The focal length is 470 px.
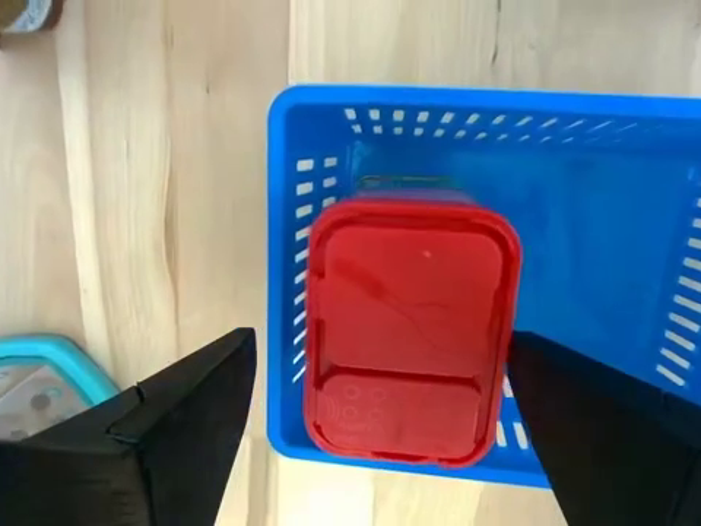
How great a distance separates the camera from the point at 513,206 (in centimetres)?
17.9

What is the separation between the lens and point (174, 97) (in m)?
0.18

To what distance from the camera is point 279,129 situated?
124mm

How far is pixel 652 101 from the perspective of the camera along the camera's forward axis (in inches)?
4.60

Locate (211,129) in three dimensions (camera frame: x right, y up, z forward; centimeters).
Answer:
(-5.5, 5.3, 18.5)

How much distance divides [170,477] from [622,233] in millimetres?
174

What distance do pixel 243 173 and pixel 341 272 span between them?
0.10 metres

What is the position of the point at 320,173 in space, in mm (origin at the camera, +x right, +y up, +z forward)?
(-10, 29, 155)

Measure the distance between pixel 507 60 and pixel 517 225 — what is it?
5.9 cm

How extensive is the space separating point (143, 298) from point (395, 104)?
145 mm

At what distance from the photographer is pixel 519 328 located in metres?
0.19

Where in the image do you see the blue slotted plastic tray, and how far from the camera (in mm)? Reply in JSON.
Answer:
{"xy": [627, 221], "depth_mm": 176}

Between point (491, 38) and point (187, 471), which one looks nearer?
point (187, 471)

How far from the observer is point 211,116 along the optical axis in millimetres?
184

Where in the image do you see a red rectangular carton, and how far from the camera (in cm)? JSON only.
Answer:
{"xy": [411, 333], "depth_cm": 10.8}

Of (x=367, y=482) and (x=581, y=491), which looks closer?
(x=581, y=491)

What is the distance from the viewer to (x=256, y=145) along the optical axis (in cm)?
18.5

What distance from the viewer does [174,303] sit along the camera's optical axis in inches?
8.10

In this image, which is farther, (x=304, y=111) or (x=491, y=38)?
(x=491, y=38)
